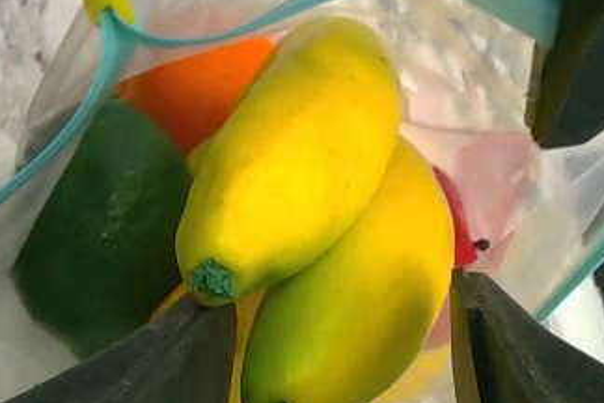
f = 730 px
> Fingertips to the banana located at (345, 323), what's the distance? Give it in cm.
The gap is 1.1 cm.
